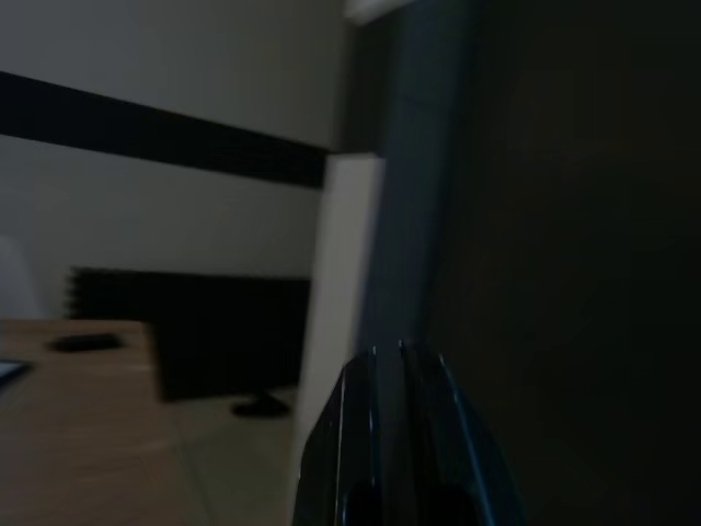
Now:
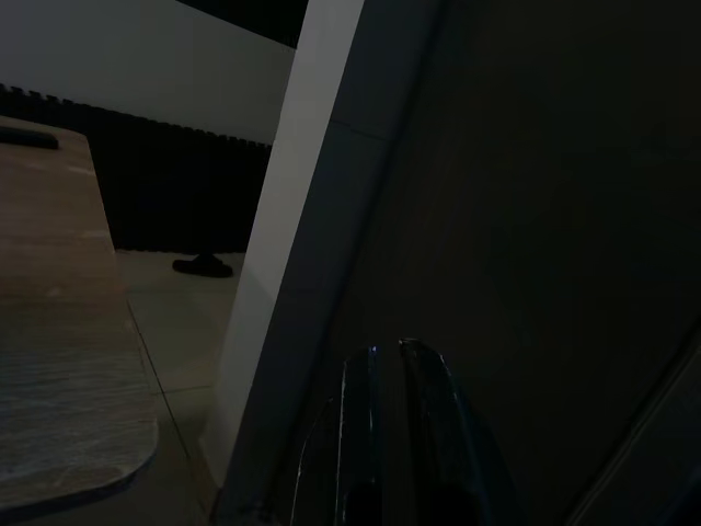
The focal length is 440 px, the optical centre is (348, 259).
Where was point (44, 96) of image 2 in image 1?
[111, 273]
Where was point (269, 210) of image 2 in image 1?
[315, 366]
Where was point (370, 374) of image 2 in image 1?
on the gripper
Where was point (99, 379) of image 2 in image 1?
out of view
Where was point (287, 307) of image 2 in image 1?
hidden
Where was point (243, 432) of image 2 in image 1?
out of view
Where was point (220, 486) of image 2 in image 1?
out of view
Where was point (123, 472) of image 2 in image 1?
out of view
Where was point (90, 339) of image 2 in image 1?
out of view
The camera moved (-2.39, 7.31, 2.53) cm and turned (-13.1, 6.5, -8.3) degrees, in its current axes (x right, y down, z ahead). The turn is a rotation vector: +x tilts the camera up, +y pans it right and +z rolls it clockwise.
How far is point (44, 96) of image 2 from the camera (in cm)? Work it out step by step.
Match in image 1: (111, 273)
Lens distortion: small
With the camera's turn undone = (111, 273) rotated by (13.1, -6.5, 8.3) degrees = (42, 126)
Shift in y = 126 − 96 = 30 px
Pixels from centre = 126 − 259 = -133 px
Depth = (focal length × move down − pixels from centre × move ahead) / shift = (440 × 7.31 − (-133) × 2.53) / 30 = (3216.4 − (-336.49)) / 30 = 3552.89 / 30 = 118.4 cm
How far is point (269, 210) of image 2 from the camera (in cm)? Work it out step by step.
Match in image 1: (315, 366)
Lens distortion: small
With the camera's turn undone = (315, 366) rotated by (13.1, -6.5, 8.3) degrees = (258, 255)
Shift in y = 255 − 210 = 45 px
Pixels from centre = 255 − 259 = -4 px
Depth = (focal length × move down − pixels from centre × move ahead) / shift = (440 × 7.31 − (-4) × 2.53) / 45 = (3216.4 − (-10.12)) / 45 = 3226.52 / 45 = 71.7 cm
